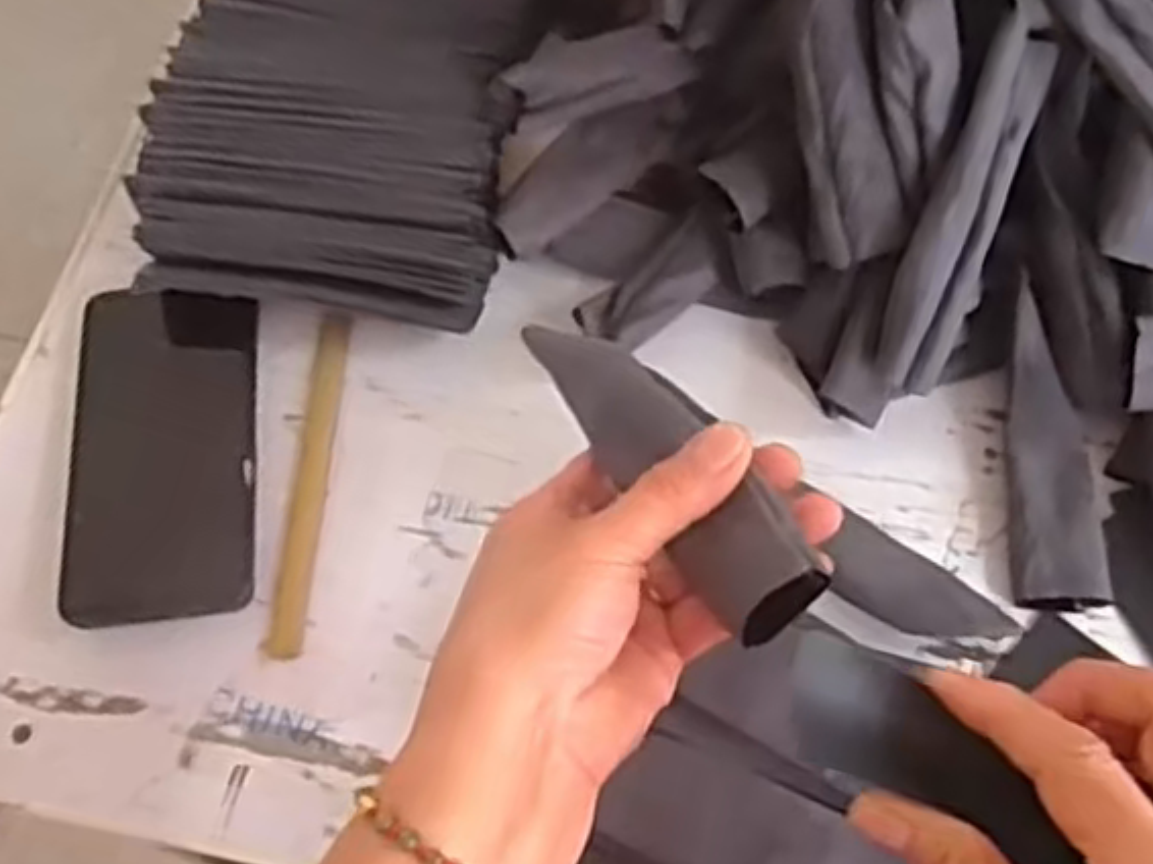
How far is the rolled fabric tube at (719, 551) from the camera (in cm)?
43.1
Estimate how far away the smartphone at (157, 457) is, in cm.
58.0
